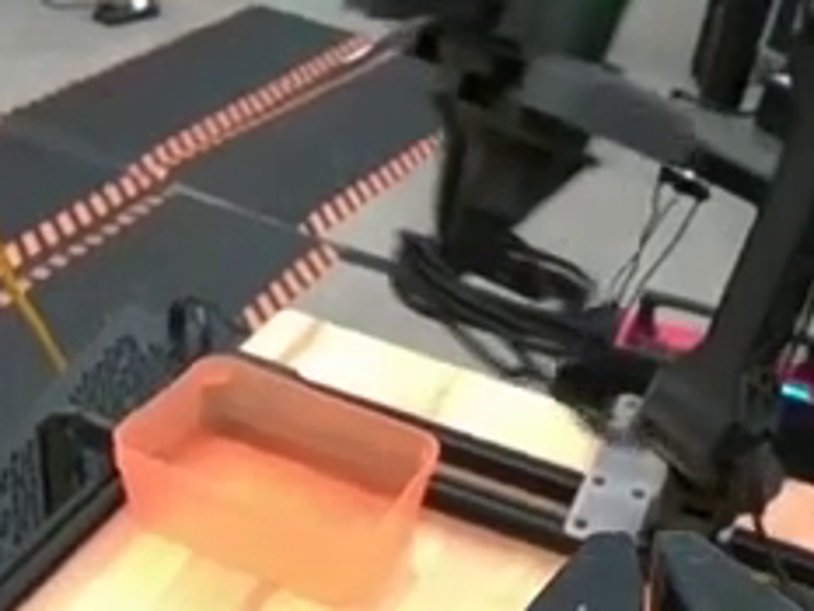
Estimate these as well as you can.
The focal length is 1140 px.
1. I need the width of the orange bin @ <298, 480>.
13.4 cm
